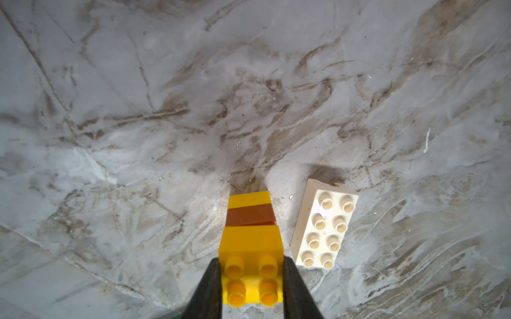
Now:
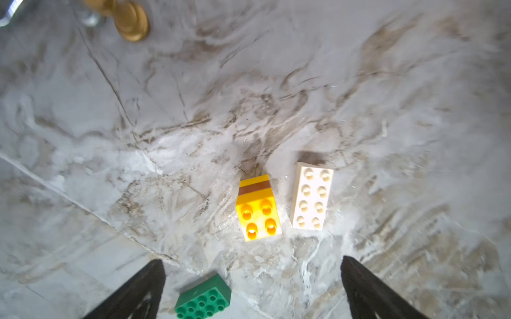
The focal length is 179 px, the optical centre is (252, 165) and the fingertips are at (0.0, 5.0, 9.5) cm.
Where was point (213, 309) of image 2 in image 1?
out of view
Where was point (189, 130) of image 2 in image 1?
[155, 124]
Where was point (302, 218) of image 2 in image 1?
[309, 254]
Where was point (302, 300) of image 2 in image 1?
out of view
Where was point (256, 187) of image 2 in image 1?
[252, 217]
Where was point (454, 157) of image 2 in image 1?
[502, 183]
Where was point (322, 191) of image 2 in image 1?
[340, 222]
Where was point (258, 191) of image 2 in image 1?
[257, 227]
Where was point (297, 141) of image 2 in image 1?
[310, 150]
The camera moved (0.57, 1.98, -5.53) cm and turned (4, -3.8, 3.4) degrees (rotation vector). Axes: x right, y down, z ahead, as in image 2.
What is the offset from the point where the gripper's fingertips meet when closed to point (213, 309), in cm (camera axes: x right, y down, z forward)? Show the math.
Match in image 1: out of view, so can't triangulate
Depth by eye ≈ 21.8 cm
Right of the camera ≈ -4.7 cm
Down from the camera ≈ 16.4 cm
Offset = (right, down, depth) - fingertips = (-4.7, 16.4, 21.8) - (0.0, 5.0, 9.5) = (-4.7, 11.4, 12.3) cm
Between the fingers? no
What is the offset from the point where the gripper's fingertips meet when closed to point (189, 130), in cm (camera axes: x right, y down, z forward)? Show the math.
Match in image 1: (155, 124)
Lens distortion: small
Without the rotation = (155, 124) rotated by (-4, 3.8, -3.4) degrees = (169, 143)
Shift in x = 169 - 189 = -20 px
Pixels from centre = 169 - 252 = -83 px
Depth = (focal length × move right - pixels from centre × move ahead) / shift = (179 × 0.57 - (-83) × (-5.53)) / (-20) = (102.03 - 458.99) / (-20) = -356.96 / (-20) = 17.8 cm
Right of the camera ≈ -6.3 cm
Down from the camera ≈ -3.3 cm
Offset = (right, down, depth) - fingertips = (-6.3, -3.3, 17.8) - (0.0, 5.0, 9.5) = (-6.3, -8.3, 8.3) cm
Between the fingers? no
